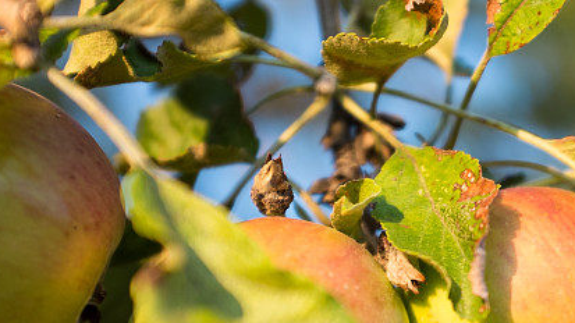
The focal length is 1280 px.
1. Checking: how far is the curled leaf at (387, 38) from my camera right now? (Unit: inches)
It's about 12.2 in away.
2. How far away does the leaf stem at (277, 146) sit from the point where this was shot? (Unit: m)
Around 0.321 m.
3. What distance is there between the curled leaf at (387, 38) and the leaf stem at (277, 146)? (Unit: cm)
4.0 cm or so.
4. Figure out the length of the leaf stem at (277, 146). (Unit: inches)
Approximately 1.5 in.
